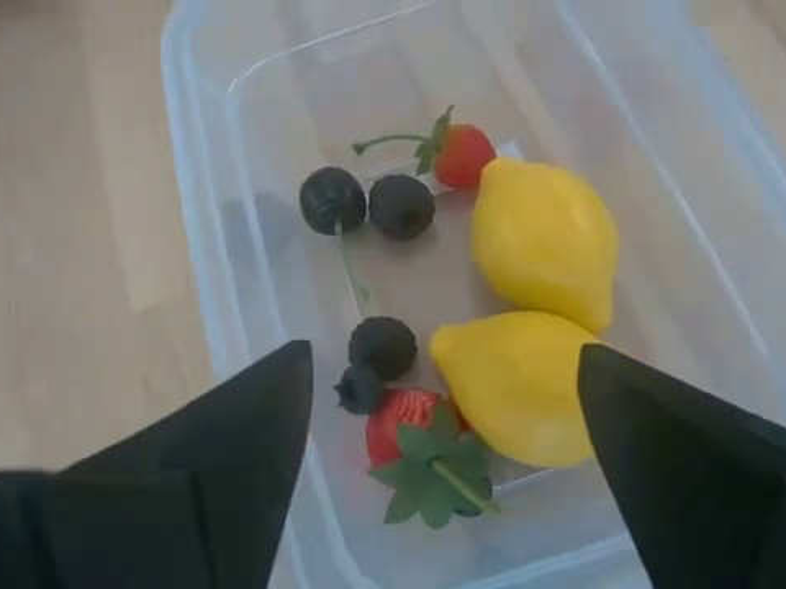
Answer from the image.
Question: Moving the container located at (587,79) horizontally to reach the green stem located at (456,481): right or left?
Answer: Left.

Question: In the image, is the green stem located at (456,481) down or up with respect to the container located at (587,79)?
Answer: Down.

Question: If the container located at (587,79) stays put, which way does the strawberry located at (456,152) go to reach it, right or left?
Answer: Right.

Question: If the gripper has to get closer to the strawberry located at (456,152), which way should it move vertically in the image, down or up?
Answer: Up.

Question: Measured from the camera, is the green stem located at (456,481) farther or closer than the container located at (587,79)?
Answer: Closer.

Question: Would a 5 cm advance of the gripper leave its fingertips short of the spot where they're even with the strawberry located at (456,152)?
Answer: Yep.

